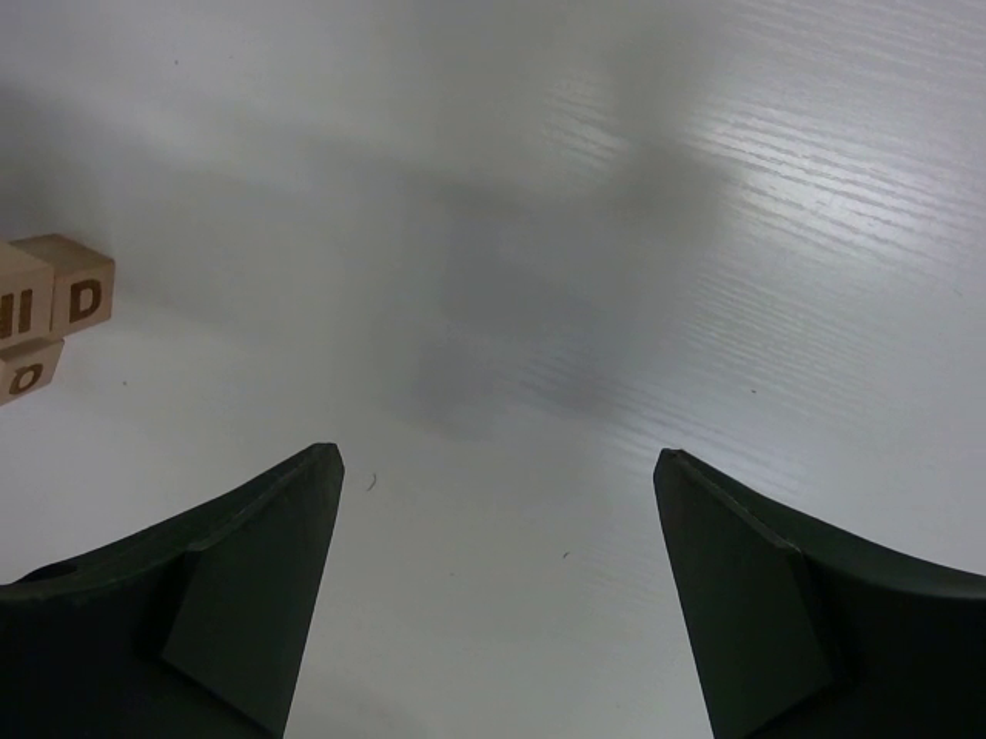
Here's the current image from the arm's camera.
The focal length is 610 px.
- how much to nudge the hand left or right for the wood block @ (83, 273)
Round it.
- left 7 in
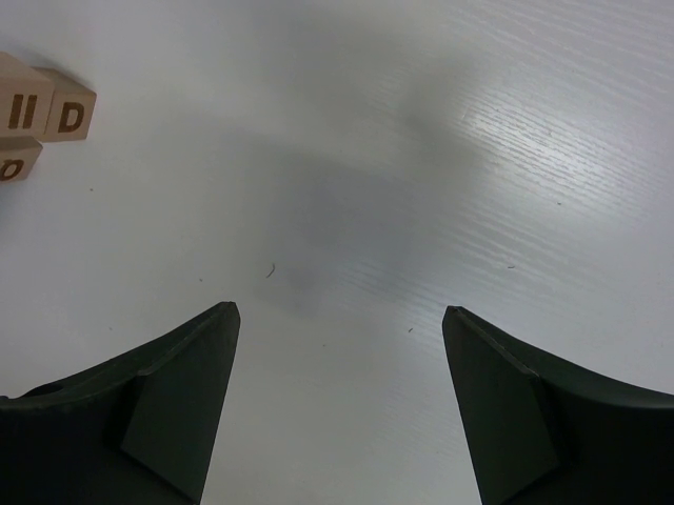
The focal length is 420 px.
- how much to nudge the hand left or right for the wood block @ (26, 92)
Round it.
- left 6 in
